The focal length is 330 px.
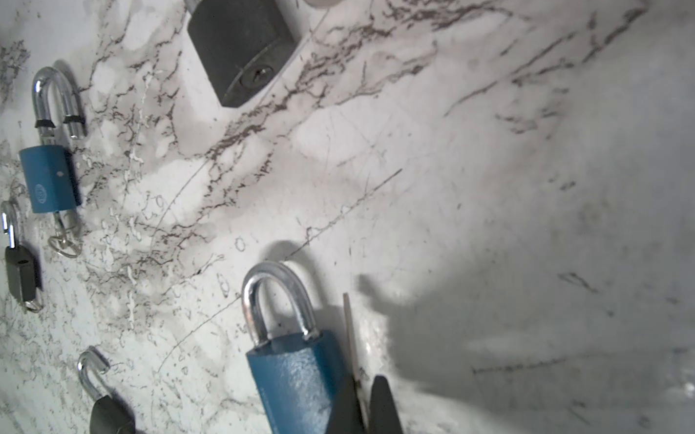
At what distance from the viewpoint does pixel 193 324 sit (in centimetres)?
16.2

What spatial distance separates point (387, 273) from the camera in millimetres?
100

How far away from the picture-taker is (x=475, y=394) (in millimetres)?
92

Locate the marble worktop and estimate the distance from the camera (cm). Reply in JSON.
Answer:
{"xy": [574, 131], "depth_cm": 6.8}

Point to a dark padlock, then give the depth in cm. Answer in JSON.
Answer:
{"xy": [242, 39], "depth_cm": 9.8}

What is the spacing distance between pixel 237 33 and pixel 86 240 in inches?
6.93

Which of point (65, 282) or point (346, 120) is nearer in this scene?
point (346, 120)

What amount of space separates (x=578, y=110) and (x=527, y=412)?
0.237ft

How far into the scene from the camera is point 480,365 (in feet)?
0.293

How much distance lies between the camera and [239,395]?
153mm

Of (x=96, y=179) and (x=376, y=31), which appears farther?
(x=96, y=179)

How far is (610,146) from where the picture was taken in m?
0.065

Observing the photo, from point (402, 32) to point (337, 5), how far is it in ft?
0.073

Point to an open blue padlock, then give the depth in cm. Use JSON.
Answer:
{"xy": [49, 178], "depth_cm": 18.9}

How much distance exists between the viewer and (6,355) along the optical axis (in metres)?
0.352

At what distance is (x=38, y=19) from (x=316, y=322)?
0.725ft

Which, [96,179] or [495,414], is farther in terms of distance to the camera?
[96,179]

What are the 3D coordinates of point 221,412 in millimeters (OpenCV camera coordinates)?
(-59, 87, 163)

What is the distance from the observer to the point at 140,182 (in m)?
0.164

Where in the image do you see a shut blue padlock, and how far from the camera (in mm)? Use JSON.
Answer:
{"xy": [294, 384], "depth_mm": 111}

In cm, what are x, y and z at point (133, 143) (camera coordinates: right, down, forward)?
(-10.0, -3.3, 16.1)
